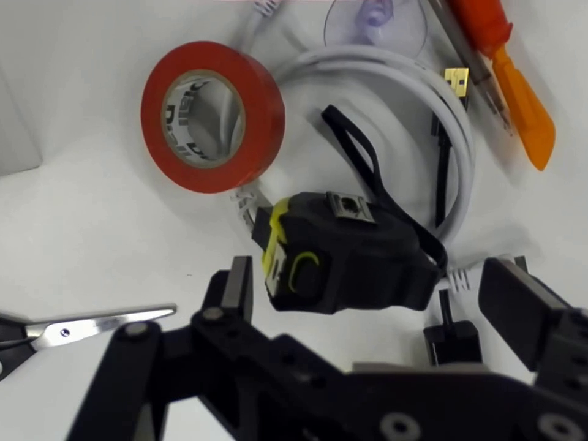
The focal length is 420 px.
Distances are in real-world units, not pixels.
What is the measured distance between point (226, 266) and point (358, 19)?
0.473ft

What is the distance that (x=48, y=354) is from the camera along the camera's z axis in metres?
0.260

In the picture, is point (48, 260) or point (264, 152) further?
point (48, 260)

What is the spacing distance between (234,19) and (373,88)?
74mm

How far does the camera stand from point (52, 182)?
227 mm

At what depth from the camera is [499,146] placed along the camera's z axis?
0.212 metres

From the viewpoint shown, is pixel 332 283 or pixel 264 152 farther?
pixel 264 152

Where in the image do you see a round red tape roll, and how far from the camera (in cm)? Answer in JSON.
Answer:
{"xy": [263, 120], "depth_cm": 17.9}

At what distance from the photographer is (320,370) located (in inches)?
3.43

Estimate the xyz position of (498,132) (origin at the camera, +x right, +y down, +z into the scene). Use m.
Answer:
(0.101, -0.043, 0.210)

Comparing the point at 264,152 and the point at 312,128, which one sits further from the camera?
the point at 312,128

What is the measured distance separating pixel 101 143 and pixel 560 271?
25.5 cm

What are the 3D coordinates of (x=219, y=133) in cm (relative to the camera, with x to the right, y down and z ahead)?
(-3.8, -4.5, 21.3)

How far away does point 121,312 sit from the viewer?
24.9cm

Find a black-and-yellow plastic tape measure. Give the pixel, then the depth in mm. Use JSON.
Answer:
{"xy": [368, 263], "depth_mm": 156}

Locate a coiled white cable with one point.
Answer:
(463, 163)

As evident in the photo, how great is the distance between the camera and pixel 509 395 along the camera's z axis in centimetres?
8.2

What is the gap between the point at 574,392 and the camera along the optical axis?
0.082 meters

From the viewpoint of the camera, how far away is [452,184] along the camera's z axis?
21.9 cm

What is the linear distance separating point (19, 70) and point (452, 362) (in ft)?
0.909
